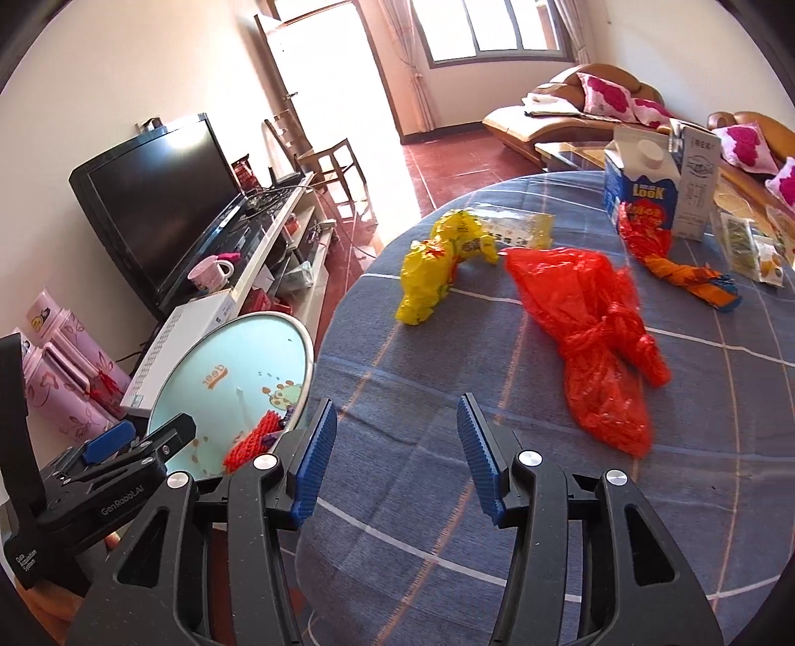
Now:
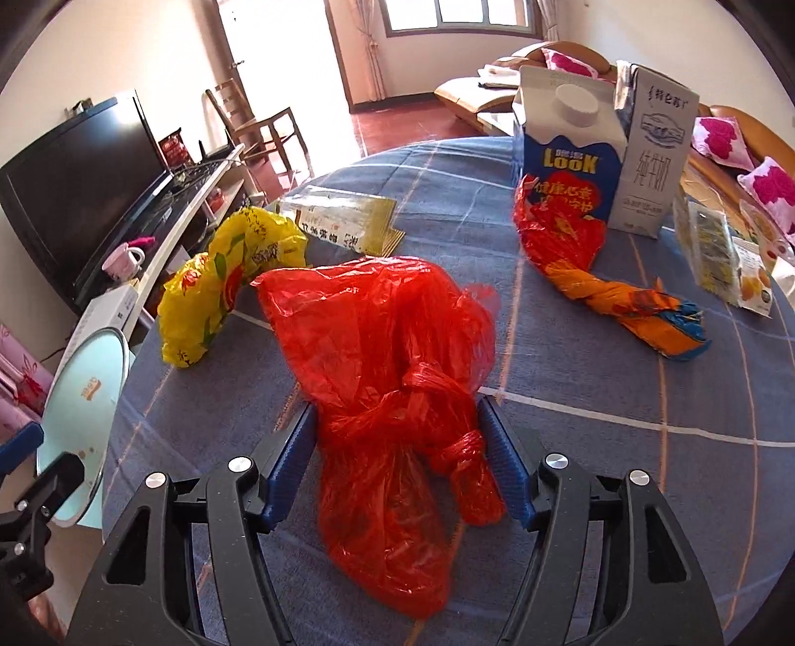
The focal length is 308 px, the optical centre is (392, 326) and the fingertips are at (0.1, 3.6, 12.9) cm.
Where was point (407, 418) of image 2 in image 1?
[615, 329]
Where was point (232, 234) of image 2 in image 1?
[455, 227]
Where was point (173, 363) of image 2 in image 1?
[400, 323]
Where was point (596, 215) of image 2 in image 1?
[664, 227]
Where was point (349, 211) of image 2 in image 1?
[517, 222]
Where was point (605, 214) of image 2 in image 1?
[669, 226]
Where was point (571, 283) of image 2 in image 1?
[660, 266]
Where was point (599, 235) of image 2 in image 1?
[668, 239]
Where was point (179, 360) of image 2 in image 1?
[413, 318]
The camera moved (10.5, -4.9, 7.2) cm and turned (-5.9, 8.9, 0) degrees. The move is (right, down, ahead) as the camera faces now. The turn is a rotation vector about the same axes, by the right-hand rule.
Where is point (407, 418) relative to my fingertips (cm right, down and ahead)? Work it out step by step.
Match in image 1: (615, 329)
Lens distortion: too large to triangulate
Depth by eye: about 10.3 cm
Right of the camera = (x - centre x) * depth / focal length = (407 - 392) * 10.3 / 308 = 0.5 cm
Down from the camera = (y - centre y) * depth / focal length = (418 - 326) * 10.3 / 308 = 3.1 cm
Offset = (right, down, depth) - fingertips = (0.5, 3.1, 10.3) - (0.1, 3.6, 12.9) = (0.4, -0.5, -2.6) cm
Would the fingertips close on that exact spot? maybe
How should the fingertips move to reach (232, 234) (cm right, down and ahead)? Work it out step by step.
Match in image 1: (455, 227)
Lens distortion: too large to triangulate
Depth by eye: about 15.3 cm
Right of the camera: about -9.2 cm
Down from the camera: about -5.3 cm
Offset = (right, down, depth) - fingertips = (-9.2, -5.3, 15.3) - (0.1, 3.6, 12.9) = (-9.3, -8.9, 2.4) cm
Would the fingertips close on that exact spot? no
